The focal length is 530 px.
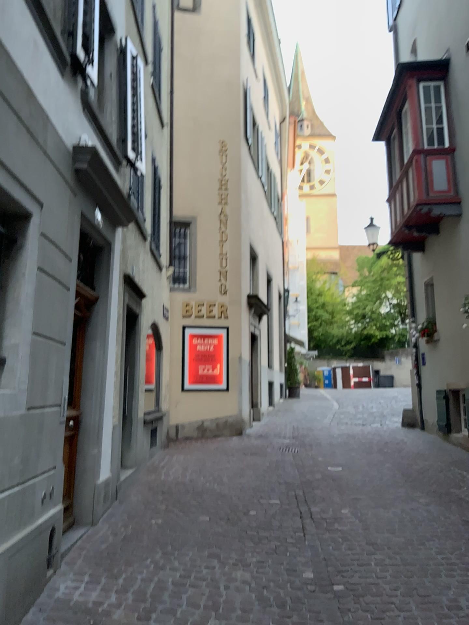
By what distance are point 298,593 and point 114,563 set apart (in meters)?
1.30

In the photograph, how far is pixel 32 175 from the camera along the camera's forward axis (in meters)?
2.96

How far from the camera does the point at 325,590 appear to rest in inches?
138

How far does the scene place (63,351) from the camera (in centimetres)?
371

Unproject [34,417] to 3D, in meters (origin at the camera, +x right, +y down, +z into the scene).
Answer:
(-1.20, 0.63, 3.12)

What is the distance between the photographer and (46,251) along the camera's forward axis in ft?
10.7

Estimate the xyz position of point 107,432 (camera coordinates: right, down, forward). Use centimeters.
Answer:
(-120, 114, 493)

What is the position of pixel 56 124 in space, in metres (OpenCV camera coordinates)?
(-1.16, -1.21, 3.41)

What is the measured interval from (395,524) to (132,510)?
7.91ft

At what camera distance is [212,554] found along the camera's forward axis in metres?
4.01

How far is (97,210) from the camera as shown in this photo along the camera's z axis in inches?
173

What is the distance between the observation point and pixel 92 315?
4754mm

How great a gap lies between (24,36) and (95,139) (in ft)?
4.77

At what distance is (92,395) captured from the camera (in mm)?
4699

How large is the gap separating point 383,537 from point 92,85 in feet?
14.5

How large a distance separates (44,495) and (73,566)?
678 mm

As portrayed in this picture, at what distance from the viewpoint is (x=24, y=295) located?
2922 millimetres
